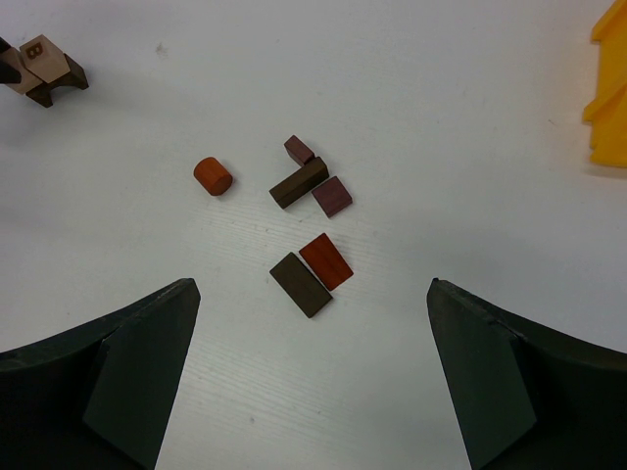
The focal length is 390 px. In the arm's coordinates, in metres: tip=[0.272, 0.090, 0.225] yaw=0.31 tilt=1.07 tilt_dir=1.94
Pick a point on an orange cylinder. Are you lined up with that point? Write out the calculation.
Orange cylinder: at (212, 176)
Spot straight below the gripper: (342, 304)
Error right in the image ~ -0.124 m
Error up in the image ~ 0.125 m
Image right, in the arm's axes = (cos(yaw), sin(yaw)) = (cos(0.31), sin(0.31)) = (0.952, 0.305)
Image up, in the arm's axes = (-sin(yaw), cos(yaw)) = (-0.305, 0.952)
Move = error right * image right + error up * image up = -0.124 * (0.952, 0.305) + 0.125 * (-0.305, 0.952) = (-0.156, 0.081) m
Target = tip + move = (0.272, 0.090) + (-0.156, 0.081) = (0.116, 0.171) m
Length of the move = sqrt((-0.156)**2 + 0.081**2) = 0.176 m
Lined up (within 0.02 m)? 0.176 >= 0.02, so no
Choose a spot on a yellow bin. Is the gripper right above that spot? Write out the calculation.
Yellow bin: at (609, 99)
Spot straight below the gripper: (342, 304)
Error right in the image ~ 0.233 m
Error up in the image ~ 0.168 m
Image right, in the arm's axes = (cos(yaw), sin(yaw)) = (cos(0.31), sin(0.31)) = (0.952, 0.305)
Image up, in the arm's axes = (-sin(yaw), cos(yaw)) = (-0.305, 0.952)
Move = error right * image right + error up * image up = 0.233 * (0.952, 0.305) + 0.168 * (-0.305, 0.952) = (0.171, 0.231) m
Target = tip + move = (0.272, 0.090) + (0.171, 0.231) = (0.443, 0.321) m
Length of the move = sqrt(0.171**2 + 0.231**2) = 0.287 m
Lined up (within 0.02 m)? 0.287 >= 0.02, so no
